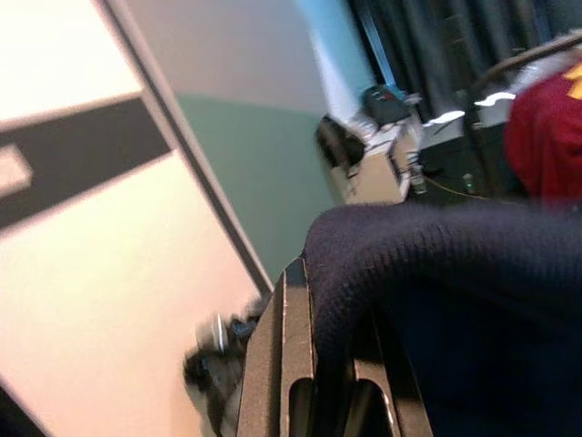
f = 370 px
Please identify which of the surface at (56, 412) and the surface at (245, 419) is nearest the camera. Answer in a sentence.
The nearer one is the surface at (245, 419).

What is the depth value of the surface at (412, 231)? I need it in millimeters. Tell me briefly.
Roughly 60 mm.

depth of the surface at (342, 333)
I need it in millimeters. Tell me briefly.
65 mm.

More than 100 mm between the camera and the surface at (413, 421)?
no

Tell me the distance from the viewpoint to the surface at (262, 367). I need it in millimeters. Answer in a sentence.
Its depth is about 64 mm.

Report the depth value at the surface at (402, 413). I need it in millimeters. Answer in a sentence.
It's 60 mm away.

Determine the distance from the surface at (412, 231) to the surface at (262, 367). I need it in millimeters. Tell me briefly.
Just about 34 mm.

